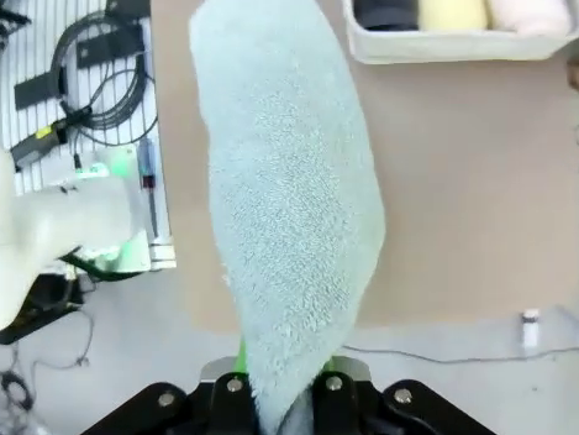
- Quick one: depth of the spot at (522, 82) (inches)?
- 21.1 in
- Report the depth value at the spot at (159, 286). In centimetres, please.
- 167.9 cm
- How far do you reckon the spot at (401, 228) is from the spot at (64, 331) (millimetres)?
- 1729 mm
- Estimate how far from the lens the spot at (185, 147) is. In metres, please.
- 0.633 m
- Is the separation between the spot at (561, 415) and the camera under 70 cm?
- Nope
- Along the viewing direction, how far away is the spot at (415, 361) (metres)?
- 1.548 m
